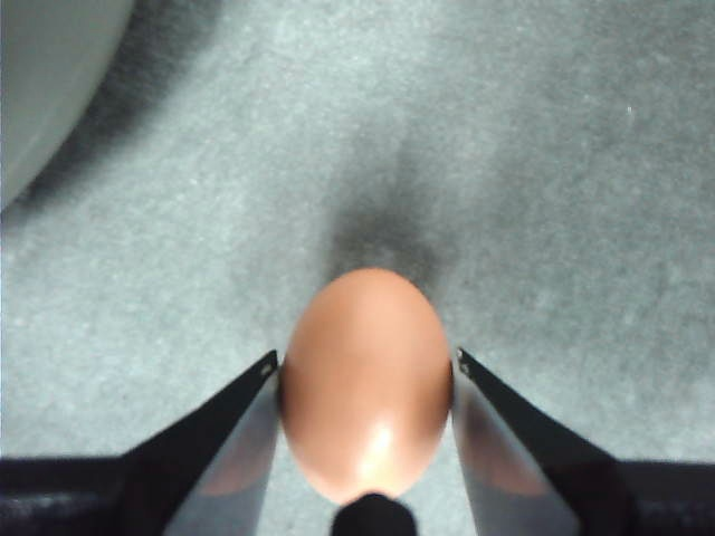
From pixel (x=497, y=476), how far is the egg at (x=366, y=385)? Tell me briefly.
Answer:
roughly 3.0 centimeters
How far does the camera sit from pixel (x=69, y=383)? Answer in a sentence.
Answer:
Its depth is about 15.9 centimeters.
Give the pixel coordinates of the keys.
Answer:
The camera can't see the keys from here.
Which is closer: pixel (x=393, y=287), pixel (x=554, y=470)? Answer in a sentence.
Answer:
Pixel (x=554, y=470) is closest.
